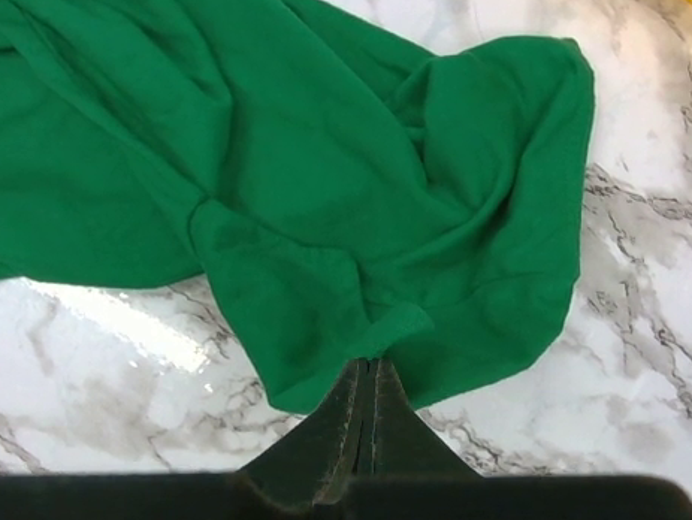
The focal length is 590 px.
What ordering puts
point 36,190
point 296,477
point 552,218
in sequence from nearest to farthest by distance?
point 296,477 → point 552,218 → point 36,190

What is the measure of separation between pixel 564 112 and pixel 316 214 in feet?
0.416

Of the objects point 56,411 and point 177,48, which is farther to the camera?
point 56,411

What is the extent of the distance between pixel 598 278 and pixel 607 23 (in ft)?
0.432

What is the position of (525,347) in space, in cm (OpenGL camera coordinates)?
(8.6, -4.2, -27.4)

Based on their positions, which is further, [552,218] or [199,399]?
[199,399]

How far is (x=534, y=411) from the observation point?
0.981 feet

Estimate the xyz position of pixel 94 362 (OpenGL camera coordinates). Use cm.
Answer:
(-13.0, -5.4, -31.2)

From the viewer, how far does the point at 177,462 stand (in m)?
0.309

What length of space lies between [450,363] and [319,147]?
0.121 metres

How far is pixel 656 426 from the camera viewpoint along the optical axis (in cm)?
29.5

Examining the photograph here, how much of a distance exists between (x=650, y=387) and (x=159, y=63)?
29.2cm

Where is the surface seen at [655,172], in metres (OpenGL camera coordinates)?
(0.161, 0.046, -0.296)

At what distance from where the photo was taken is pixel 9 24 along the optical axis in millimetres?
293

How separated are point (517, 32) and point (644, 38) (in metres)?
0.066

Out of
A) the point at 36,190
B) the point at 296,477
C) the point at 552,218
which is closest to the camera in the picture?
the point at 296,477

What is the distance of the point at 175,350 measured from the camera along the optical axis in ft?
1.016

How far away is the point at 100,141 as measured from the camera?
299mm

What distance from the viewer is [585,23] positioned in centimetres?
29.8

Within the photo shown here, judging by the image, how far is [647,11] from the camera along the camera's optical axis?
0.973 ft

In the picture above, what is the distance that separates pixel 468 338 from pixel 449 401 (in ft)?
0.142

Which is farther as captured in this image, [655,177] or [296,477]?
[655,177]

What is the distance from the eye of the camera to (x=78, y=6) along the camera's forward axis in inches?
11.16
